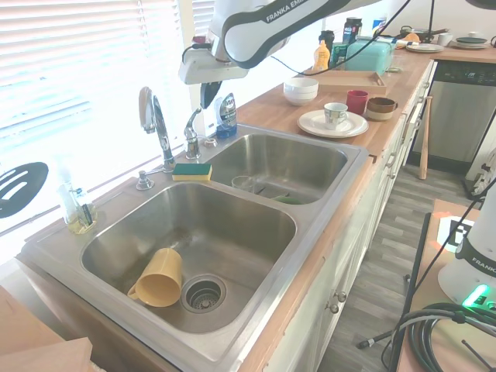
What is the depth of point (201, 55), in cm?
69.8
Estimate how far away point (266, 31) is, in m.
0.545
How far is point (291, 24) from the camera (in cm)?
52.6
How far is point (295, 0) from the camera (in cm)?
50.4
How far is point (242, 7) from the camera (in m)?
0.625
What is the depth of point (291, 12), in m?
0.516
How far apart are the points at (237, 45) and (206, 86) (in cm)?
23.7
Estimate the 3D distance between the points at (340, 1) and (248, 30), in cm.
16.0
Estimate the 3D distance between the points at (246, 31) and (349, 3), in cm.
17.7
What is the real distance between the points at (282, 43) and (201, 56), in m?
0.185
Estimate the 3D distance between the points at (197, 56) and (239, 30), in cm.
16.5
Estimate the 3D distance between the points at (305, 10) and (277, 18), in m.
0.050
